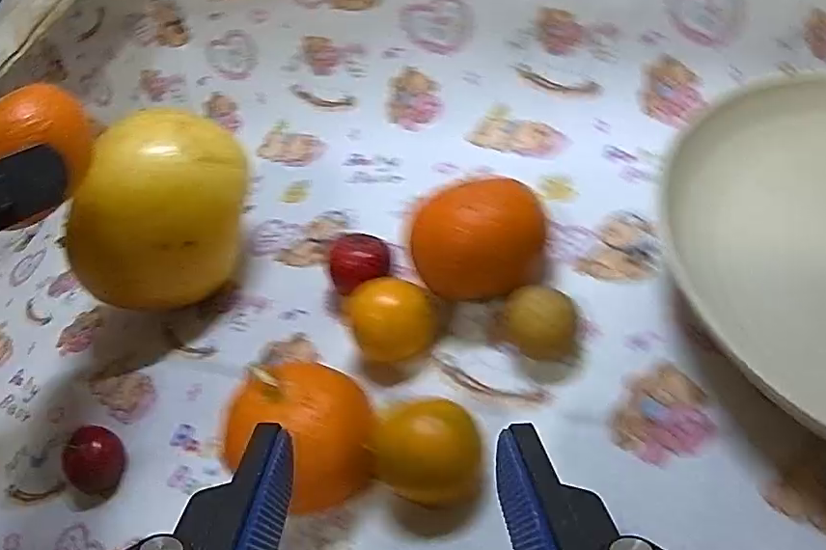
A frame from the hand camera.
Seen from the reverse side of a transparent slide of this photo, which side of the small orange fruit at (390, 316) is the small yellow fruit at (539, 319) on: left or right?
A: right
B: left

B: left

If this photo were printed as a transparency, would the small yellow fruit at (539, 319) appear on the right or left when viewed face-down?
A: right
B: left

B: left

